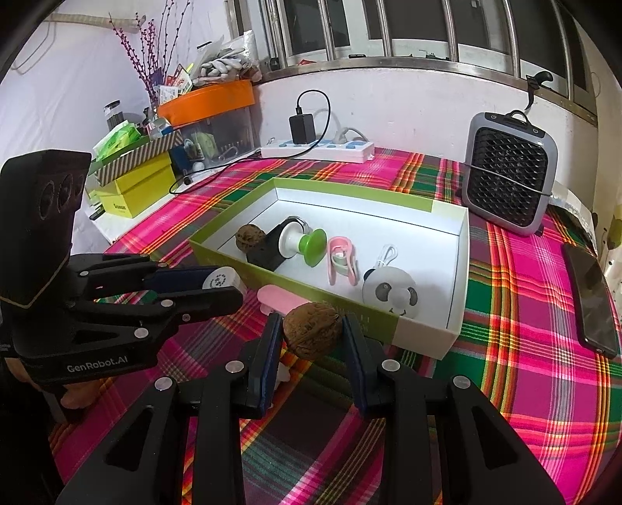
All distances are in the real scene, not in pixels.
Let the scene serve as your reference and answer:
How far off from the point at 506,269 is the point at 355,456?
0.678 feet

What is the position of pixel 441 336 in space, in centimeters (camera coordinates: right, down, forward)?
(7.5, 4.3, 11.5)

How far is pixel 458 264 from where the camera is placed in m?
0.184

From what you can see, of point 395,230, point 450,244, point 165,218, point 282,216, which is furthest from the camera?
point 165,218

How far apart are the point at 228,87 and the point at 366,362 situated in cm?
61.9

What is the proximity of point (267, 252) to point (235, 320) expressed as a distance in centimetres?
6.6

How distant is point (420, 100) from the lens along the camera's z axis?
371mm

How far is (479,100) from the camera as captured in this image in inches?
11.65

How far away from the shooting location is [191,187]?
17.92 inches

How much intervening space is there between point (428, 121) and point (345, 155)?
0.202 m

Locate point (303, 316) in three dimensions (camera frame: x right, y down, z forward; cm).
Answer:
(-0.3, 2.7, 11.0)

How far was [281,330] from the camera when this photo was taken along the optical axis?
0.360 feet

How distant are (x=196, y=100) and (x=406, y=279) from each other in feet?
1.851

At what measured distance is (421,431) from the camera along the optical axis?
47 millimetres

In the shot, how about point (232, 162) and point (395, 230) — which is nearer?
point (395, 230)

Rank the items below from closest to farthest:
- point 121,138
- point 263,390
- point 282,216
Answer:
point 263,390
point 282,216
point 121,138

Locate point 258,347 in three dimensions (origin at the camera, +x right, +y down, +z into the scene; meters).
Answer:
(-0.021, 0.035, 0.090)

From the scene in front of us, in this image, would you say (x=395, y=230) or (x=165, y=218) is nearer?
(x=395, y=230)

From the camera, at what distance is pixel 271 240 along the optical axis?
218 mm

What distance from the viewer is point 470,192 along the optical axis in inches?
9.18

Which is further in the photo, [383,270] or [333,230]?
[333,230]

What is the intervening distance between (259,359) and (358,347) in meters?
0.039

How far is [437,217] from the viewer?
218 mm
